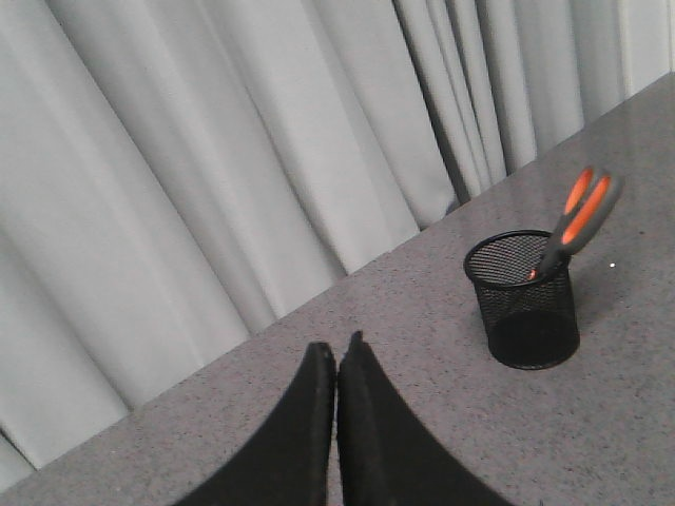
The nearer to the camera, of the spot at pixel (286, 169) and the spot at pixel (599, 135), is the spot at pixel (286, 169).
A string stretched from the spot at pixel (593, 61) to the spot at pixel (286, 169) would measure 58.8 cm.
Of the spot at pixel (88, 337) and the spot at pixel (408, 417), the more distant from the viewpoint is the spot at pixel (88, 337).
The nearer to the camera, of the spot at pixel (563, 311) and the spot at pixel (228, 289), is the spot at pixel (563, 311).
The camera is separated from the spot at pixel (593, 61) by 88.8 cm.
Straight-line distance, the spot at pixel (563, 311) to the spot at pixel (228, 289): 37.9 cm.
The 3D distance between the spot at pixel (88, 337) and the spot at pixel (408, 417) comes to 57.0 cm.
